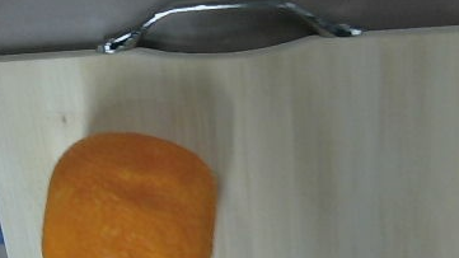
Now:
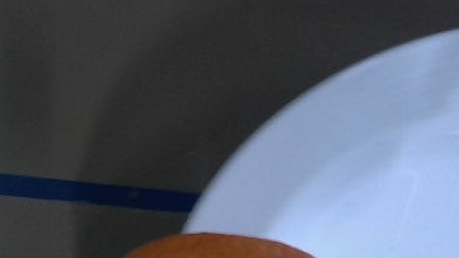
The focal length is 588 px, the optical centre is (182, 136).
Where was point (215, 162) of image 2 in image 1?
out of view
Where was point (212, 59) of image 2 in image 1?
out of view
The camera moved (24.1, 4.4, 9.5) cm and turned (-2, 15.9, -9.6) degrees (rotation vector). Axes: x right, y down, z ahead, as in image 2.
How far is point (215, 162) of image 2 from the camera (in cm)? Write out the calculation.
In image 1: out of view, so can't triangulate
Depth ~ 22.4 cm
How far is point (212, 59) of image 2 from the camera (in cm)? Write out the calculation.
In image 1: out of view, so can't triangulate
Depth ~ 20.9 cm
